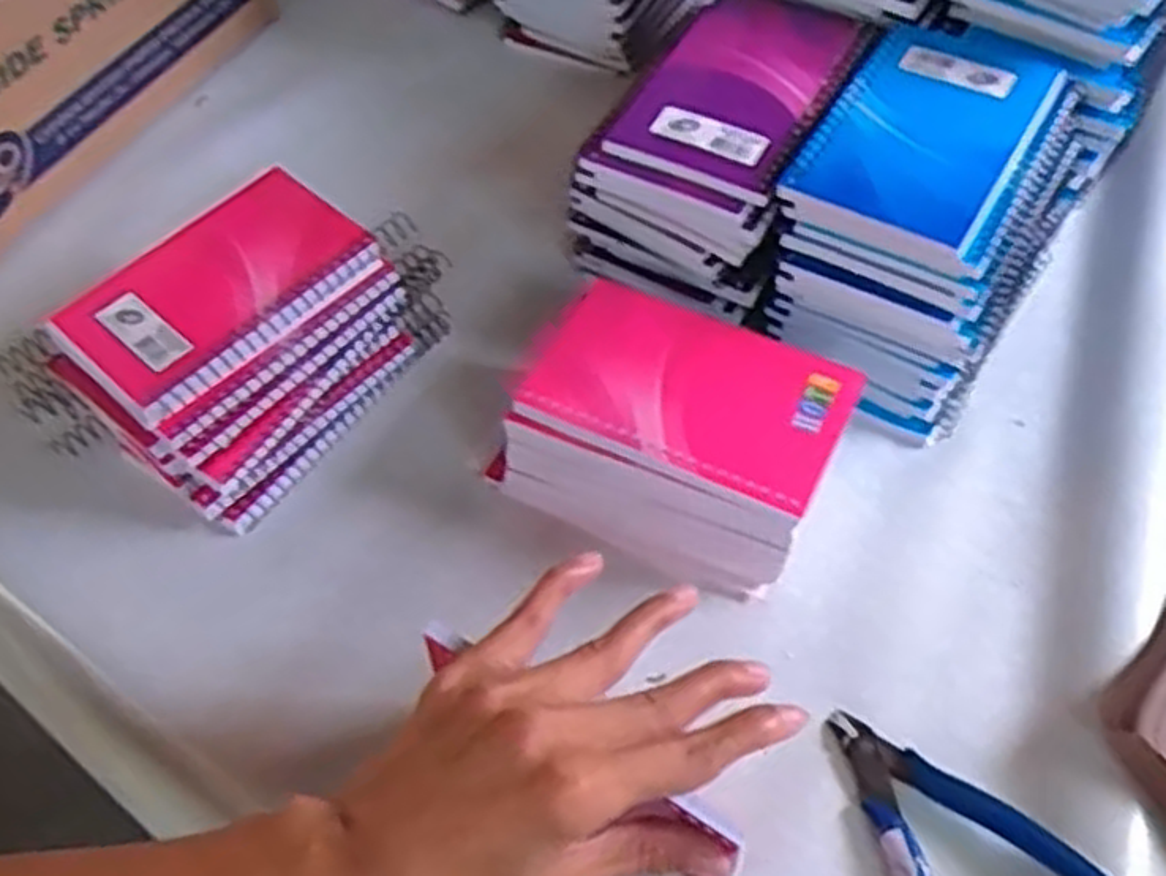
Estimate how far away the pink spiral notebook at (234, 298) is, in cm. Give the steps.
Endpoints: (94, 378), (341, 211)
True size ≈ 13.7 cm
Size in pixels = √((341 - 94)² + (378 - 211)²) = 298 px
Focal length ≈ 1070 px
Depth = focal length × true size / size in pixels = 1070 × 13.7 / 298 = 49.2 cm
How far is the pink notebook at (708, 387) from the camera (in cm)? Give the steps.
Endpoints: (547, 332), (831, 455)
True size ≈ 13.3 cm
Size in pixels = √((831 - 547)² + (455 - 332)²) = 309 px
Depth = focal length × true size / size in pixels = 1070 × 13.3 / 309 = 46.1 cm
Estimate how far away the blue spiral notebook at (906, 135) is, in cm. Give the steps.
Endpoints: (974, 46), (870, 246)
True size ≈ 10.0 cm
Size in pixels = √((974 - 870)² + (246 - 46)²) = 225 px
Depth = focal length × true size / size in pixels = 1070 × 10.0 / 225 = 47.6 cm
